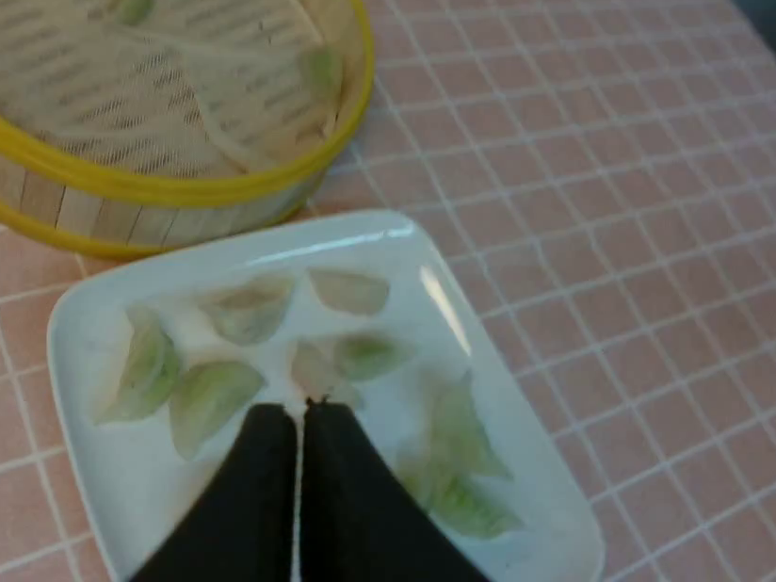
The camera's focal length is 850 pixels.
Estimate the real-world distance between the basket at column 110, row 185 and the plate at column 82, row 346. 7.5 cm
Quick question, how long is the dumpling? 5.1 cm
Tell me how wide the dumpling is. 3.1 cm
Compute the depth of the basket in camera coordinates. 39.0 cm
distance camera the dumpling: 40.5 cm
